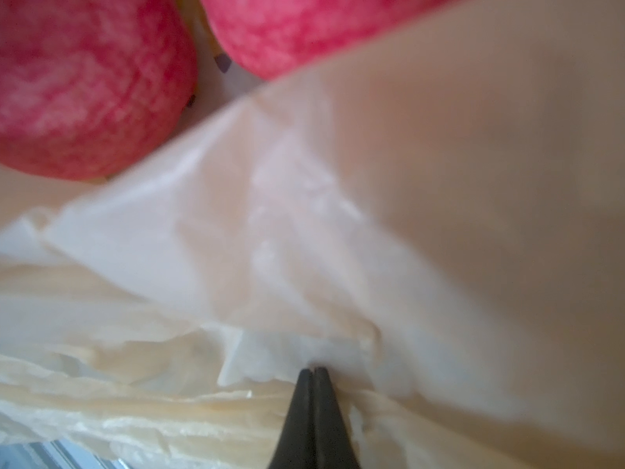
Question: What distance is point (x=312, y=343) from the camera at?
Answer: 0.095 metres

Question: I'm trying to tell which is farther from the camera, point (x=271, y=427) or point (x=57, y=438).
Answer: Point (x=57, y=438)

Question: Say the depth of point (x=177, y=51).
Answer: 0.070 metres

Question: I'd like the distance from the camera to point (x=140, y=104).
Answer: 0.068 metres

